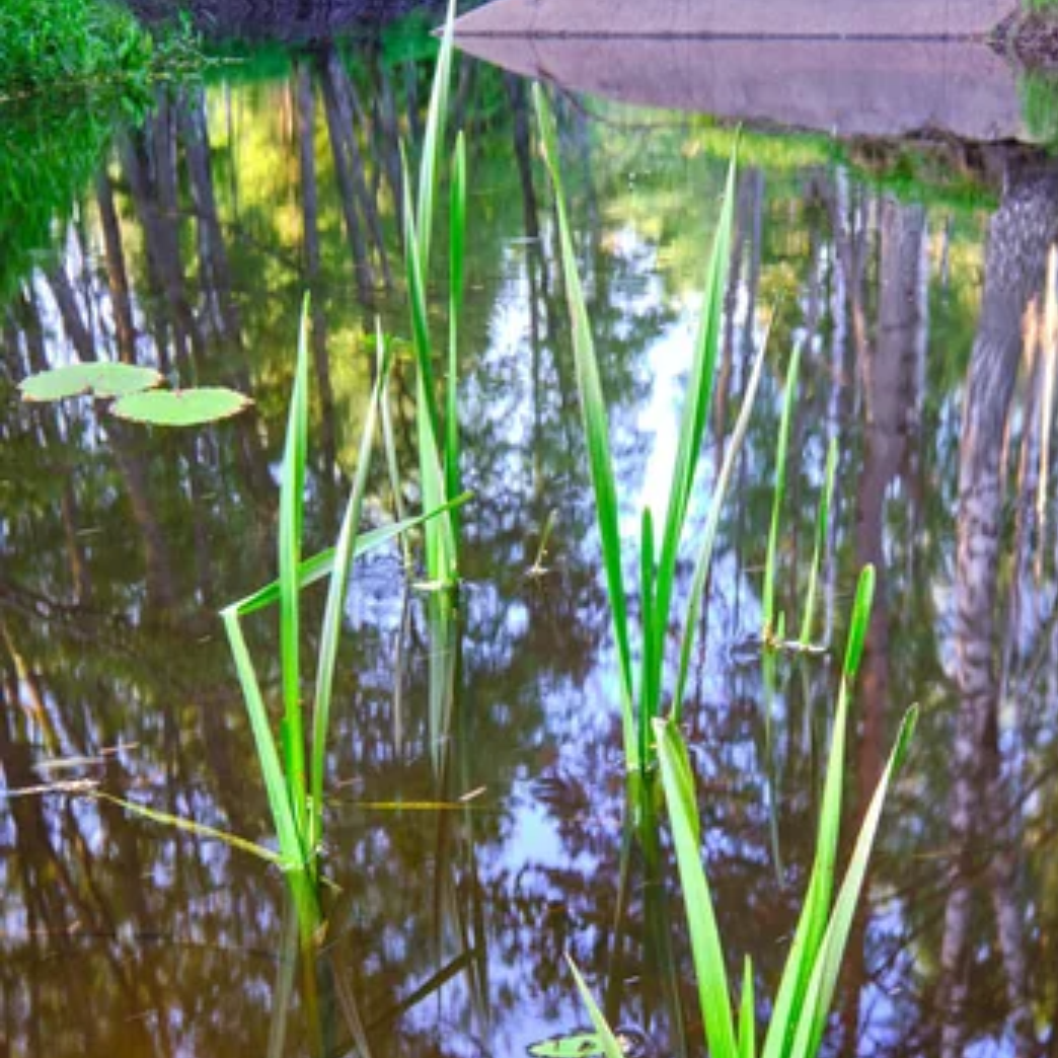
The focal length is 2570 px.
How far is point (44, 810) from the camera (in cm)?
191.1
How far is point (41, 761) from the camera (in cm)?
193.6
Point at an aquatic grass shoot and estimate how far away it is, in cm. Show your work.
Pixel: (609, 515)
Edge pixels: (542, 95), (652, 770)
Apparent span = √((652 - 542)² + (770 - 95)²) = 684 px
True span ≈ 50.7 cm
Depth = focal length · true span / apparent span = 2570 · 50.7 / 684 = 190.5 cm
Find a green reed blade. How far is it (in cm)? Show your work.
Pixel: (591, 433)
Edge pixels: (536, 92), (639, 761)
Apparent span = √((639 - 536)² + (761 - 92)²) = 677 px
True span ≈ 49.3 cm
Depth = focal length · true span / apparent span = 2570 · 49.3 / 677 = 187.2 cm
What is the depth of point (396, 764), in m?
1.941
